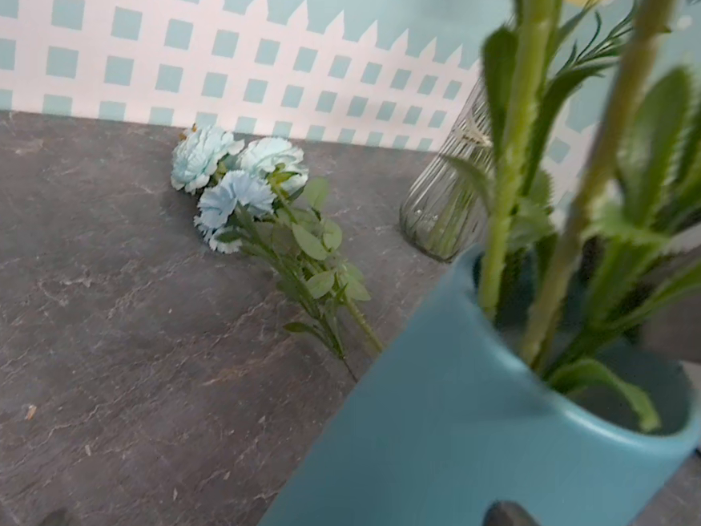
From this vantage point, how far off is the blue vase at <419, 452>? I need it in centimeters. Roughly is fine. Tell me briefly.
In this image, the depth of the blue vase at <419, 452> is roughly 15 cm.
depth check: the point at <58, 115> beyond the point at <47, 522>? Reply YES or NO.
YES
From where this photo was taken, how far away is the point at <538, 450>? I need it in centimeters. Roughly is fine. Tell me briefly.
Measured from the camera, the point at <538, 450> is 13 cm away.
